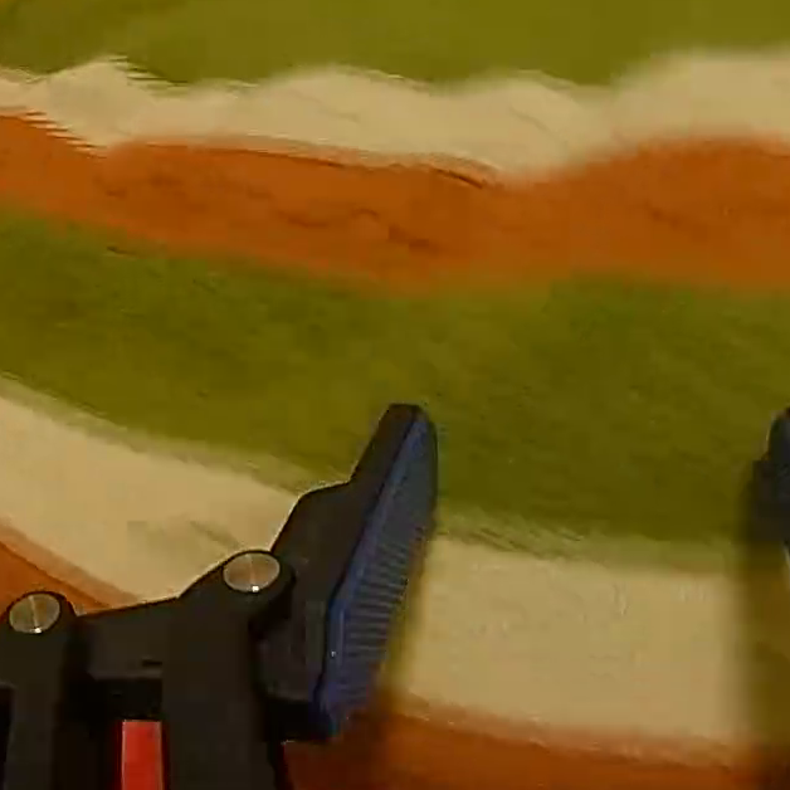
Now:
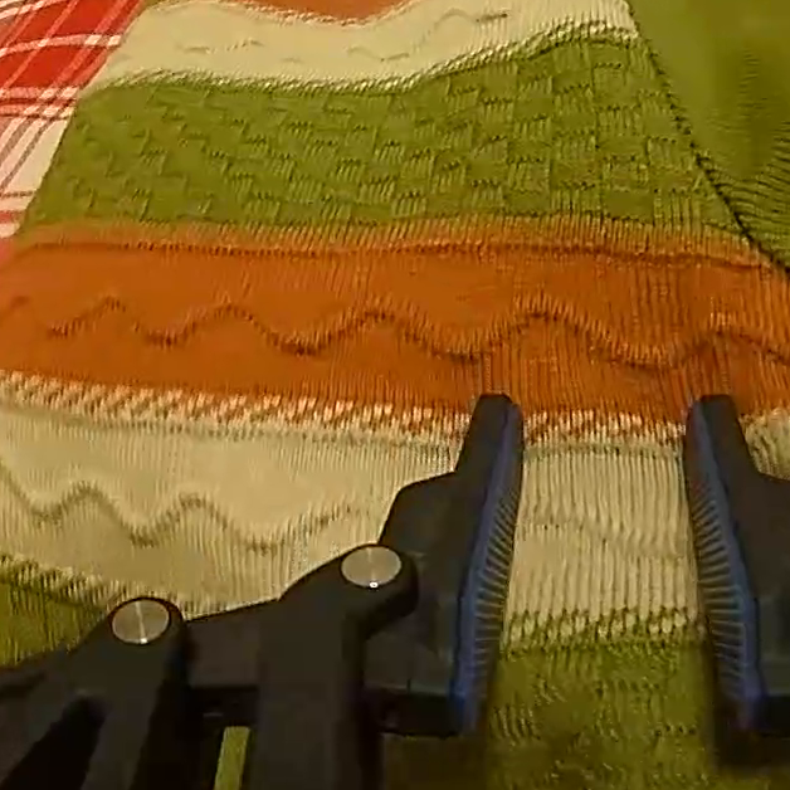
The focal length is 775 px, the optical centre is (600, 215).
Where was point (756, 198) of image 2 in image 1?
moved
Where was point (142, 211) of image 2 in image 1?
moved
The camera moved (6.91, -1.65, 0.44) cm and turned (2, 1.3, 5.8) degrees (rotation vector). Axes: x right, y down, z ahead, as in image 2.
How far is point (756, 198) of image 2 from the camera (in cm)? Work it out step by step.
In image 1: it moved, so can't triangulate
Estimated depth ≈ 13.2 cm
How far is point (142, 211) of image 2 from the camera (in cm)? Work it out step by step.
In image 1: it moved, so can't triangulate
Estimated depth ≈ 15.0 cm
